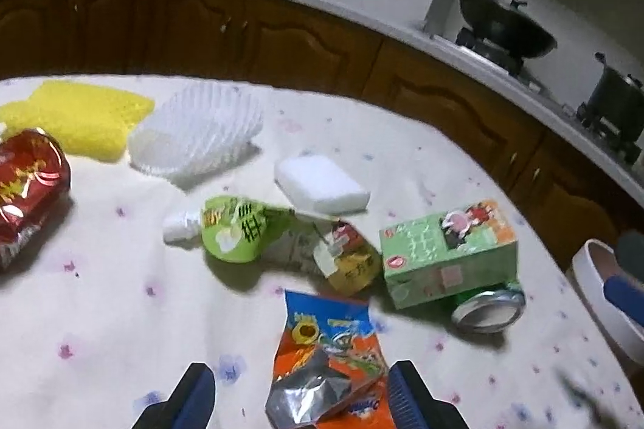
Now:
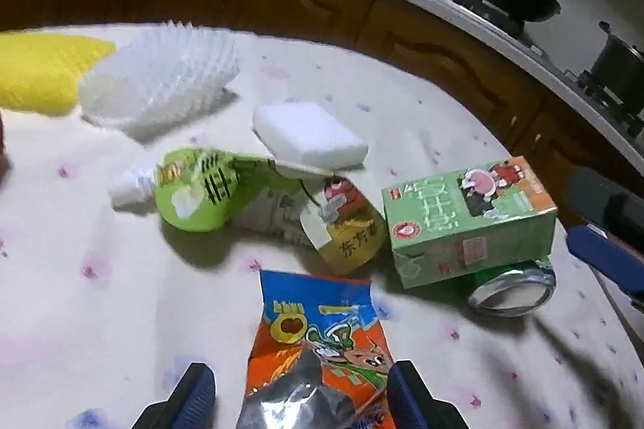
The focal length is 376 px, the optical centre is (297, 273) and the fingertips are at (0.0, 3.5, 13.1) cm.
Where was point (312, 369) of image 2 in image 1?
[322, 366]
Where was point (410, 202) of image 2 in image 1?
[400, 239]
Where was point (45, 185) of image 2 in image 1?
[106, 221]
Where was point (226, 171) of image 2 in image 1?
[258, 217]
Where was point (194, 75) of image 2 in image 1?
[226, 134]
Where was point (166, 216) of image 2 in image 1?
[211, 250]
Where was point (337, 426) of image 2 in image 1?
[341, 404]
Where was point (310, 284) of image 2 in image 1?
[322, 303]
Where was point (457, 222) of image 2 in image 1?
[436, 254]
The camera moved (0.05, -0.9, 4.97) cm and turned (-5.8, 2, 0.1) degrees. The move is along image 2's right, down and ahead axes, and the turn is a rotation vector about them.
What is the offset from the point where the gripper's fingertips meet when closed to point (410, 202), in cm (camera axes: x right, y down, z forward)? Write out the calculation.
Same point in image 1: (400, 239)
Lens distortion: small
Corrected for the turn = (400, 239) rotated by (5.8, -2, -0.1) degrees = (387, 200)
Parallax in x = 387 − 410 = -23 px
Pixels from centre = 387 − 297 = 90 px
Depth = (focal length × move right − pixels from centre × move ahead) ÷ parallax = (376 × 0.05 − 90 × 4.97) ÷ (-23) = (18.8 − 447.3) ÷ (-23) = -428.5 ÷ (-23) = 18.6 cm
Right of the camera ≈ 5.8 cm
Down from the camera ≈ -3.7 cm
From the fingertips = (right, down, depth) − fingertips = (5.8, -3.7, 18.6) − (0.0, 3.5, 13.1) = (5.8, -7.2, 5.5) cm
Would closing now pinch that exact spot? no
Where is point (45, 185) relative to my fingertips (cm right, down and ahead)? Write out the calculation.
Same point in image 1: (106, 221)
Lens distortion: too large to triangulate
Depth ≈ 16.1 cm
Right of the camera ≈ -13.3 cm
Down from the camera ≈ -4.6 cm
From the fingertips = (right, down, depth) − fingertips = (-13.3, -4.6, 16.1) − (0.0, 3.5, 13.1) = (-13.3, -8.1, 3.0) cm
Would closing now pinch that exact spot? no
